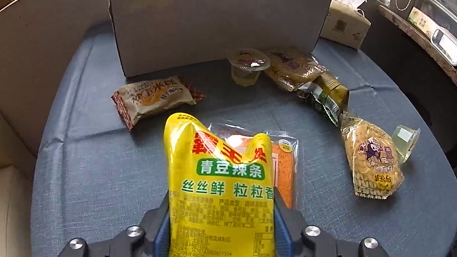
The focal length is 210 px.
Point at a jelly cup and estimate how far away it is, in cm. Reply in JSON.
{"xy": [247, 67], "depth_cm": 19.5}
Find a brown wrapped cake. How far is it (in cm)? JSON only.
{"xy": [154, 98], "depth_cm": 17.2}
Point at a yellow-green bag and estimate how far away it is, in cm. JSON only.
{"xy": [333, 94], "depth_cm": 18.5}
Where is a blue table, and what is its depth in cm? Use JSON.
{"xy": [94, 168], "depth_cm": 14.4}
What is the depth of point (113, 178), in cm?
14.2
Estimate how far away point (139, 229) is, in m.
0.08
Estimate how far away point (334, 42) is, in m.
0.35
